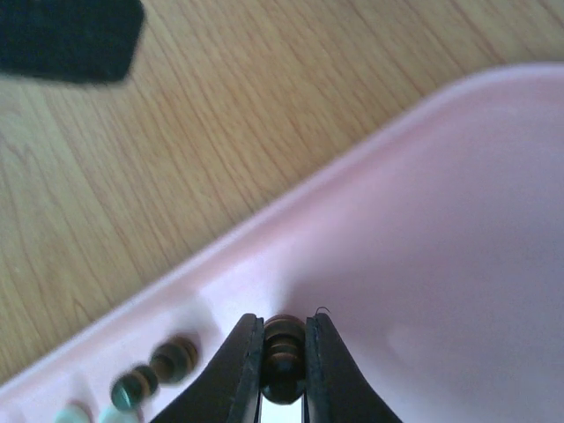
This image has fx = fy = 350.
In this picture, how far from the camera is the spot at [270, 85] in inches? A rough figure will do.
~4 in

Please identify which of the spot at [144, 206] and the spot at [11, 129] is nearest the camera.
The spot at [144, 206]

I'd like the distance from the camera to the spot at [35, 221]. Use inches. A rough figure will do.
~6 in

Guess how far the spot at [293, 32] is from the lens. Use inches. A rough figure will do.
~4 in

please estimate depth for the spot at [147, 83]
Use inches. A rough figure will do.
~5 in

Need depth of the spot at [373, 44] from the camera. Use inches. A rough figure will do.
~4 in

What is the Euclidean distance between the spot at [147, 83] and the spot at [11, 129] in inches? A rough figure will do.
~3 in

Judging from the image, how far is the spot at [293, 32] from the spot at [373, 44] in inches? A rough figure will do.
~1 in

